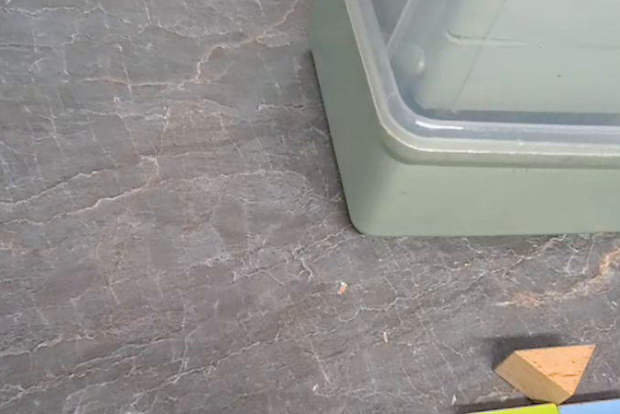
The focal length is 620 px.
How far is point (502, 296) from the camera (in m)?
0.42
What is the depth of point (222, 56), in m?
0.47
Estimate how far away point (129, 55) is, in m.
0.45
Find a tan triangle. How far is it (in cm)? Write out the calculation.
Position in the image: (547, 369)
Edges: (501, 377), (583, 373)
Size in the image = sqrt((583 - 501)^2 + (377 - 373)^2) = 82 px
Actual size ≈ 4.7 cm
Depth = focal length * actual size / size in the image = 620 * 4.7 / 82 = 35.5 cm
